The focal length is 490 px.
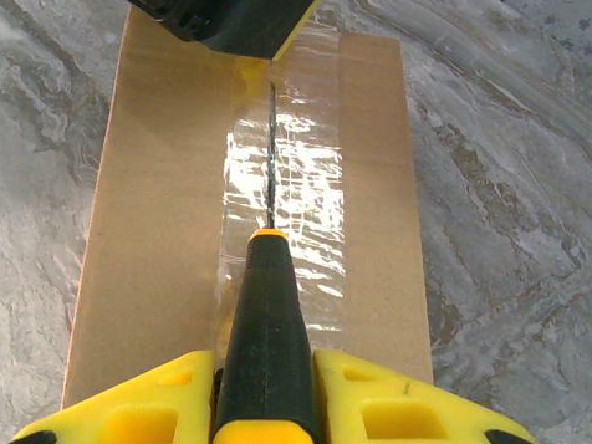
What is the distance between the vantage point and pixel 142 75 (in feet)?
0.637

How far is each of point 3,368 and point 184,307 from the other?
195 mm

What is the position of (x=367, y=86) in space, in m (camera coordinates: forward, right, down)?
(0.222, 0.033, -0.062)

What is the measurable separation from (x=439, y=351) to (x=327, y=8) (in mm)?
322

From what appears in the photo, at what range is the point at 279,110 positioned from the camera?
8.10 inches

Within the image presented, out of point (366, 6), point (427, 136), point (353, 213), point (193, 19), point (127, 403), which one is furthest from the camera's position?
point (366, 6)

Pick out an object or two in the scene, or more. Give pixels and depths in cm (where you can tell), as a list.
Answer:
- clear tape (302, 183)
- black-and-yellow cutter (268, 282): 10.0 cm

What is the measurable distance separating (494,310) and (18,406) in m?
0.346

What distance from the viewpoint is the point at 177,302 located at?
169 millimetres

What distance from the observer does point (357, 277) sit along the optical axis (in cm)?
19.1

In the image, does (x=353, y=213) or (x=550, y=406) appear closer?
(x=353, y=213)

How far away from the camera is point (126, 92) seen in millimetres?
190

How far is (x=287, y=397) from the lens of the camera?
0.073 metres

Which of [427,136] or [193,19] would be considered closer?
[193,19]

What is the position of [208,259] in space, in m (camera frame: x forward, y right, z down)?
(0.177, -0.032, 0.014)

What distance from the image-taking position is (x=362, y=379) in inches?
3.25

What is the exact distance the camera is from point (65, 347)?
0.997ft

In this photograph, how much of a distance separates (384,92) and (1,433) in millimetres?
288
